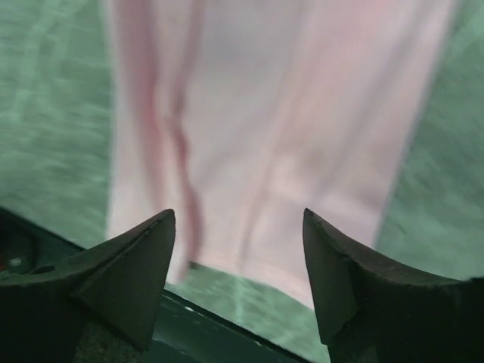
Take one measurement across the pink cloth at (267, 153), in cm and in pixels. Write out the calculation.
Physical size ≈ 24.8 cm
Opposite edges: (114, 153), (403, 153)
Apparent size = 403 - 114 = 289 px
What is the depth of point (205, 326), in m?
0.312
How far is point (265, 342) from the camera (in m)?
0.294
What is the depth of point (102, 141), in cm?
28.5
